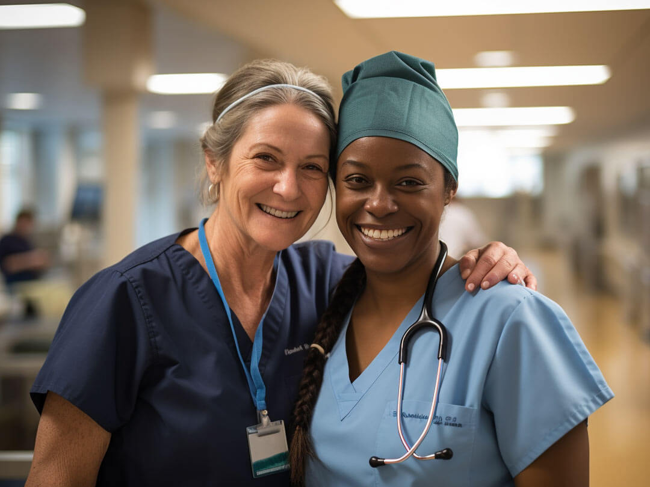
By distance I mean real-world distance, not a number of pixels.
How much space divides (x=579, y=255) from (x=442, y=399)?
12492 mm

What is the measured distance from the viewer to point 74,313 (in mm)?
1325

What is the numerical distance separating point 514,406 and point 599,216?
12662mm

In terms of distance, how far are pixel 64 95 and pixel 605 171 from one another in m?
10.1

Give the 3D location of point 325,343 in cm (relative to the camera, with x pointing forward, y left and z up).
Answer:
(146, 0, -23)

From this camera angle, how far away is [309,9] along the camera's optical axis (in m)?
3.71

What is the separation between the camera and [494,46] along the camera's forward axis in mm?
4480

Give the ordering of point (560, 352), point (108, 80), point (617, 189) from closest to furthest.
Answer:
point (560, 352), point (108, 80), point (617, 189)

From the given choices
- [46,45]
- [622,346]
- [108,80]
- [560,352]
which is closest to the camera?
[560,352]

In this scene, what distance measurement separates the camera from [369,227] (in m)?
1.33

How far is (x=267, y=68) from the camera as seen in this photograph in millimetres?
1435

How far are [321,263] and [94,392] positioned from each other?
0.72m

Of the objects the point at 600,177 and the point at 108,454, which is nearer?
the point at 108,454

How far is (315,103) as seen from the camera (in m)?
1.42

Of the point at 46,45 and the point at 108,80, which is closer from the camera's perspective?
the point at 108,80

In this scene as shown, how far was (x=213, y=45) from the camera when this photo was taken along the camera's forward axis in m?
5.60

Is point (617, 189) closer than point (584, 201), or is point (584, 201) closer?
point (617, 189)

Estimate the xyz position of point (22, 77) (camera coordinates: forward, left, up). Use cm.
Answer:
(776, 363, 199)

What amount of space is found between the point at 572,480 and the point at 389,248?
560 mm

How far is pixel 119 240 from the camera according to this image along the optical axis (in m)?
4.62

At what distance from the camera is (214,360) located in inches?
54.7

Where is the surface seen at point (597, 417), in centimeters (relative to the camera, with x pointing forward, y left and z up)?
(474, -206, -132)

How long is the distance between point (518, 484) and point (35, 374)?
3.23 metres
